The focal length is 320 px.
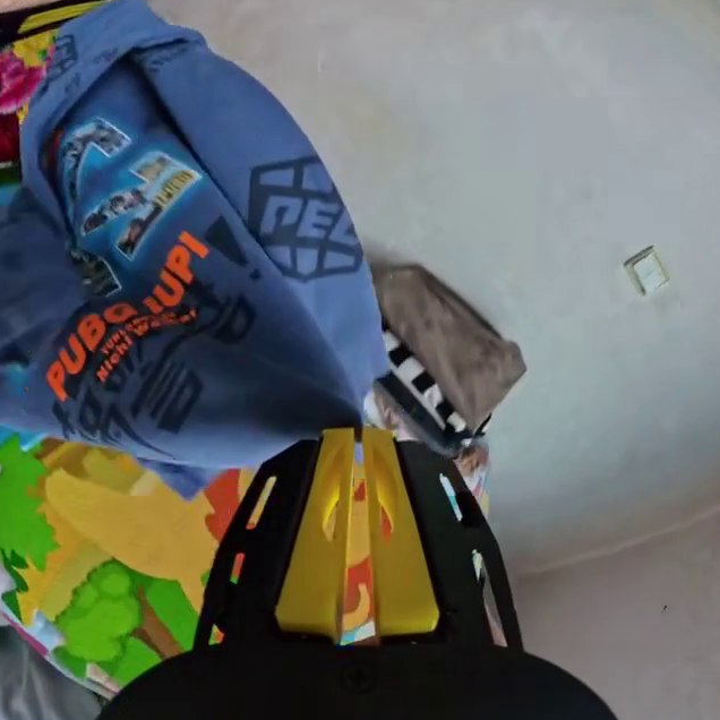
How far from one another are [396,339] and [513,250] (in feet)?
1.600

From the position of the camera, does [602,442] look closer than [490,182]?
No

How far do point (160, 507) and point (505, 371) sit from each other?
2.611 feet

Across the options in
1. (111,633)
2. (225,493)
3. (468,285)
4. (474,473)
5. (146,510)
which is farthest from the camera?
(468,285)

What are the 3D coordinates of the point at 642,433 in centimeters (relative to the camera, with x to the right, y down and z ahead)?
(103.0, 20.1, 86.7)

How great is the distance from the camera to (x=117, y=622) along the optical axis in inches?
8.21

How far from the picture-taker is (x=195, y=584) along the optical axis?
29.4 centimetres

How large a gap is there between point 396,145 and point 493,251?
1.345 feet

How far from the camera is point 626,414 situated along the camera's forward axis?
87.5cm

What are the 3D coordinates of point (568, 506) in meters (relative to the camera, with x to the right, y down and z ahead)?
(0.926, 0.590, 1.109)

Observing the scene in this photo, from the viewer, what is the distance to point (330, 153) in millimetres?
900

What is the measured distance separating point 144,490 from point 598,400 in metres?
1.234

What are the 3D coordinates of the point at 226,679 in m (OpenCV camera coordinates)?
(-0.023, 0.051, 0.032)

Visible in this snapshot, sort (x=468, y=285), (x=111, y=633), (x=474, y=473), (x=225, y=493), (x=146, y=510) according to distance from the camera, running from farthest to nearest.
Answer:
(x=468, y=285) > (x=474, y=473) > (x=225, y=493) > (x=146, y=510) > (x=111, y=633)

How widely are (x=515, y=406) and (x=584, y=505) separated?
2.016 ft

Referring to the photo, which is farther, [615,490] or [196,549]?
[615,490]

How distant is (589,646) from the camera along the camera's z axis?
0.786 metres

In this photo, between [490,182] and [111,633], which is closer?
[111,633]

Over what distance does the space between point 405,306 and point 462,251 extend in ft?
1.070

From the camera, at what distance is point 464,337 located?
0.787 m

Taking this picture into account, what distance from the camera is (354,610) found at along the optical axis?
394 mm

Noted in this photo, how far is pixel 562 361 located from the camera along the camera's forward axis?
913 millimetres

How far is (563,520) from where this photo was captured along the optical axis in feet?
3.769
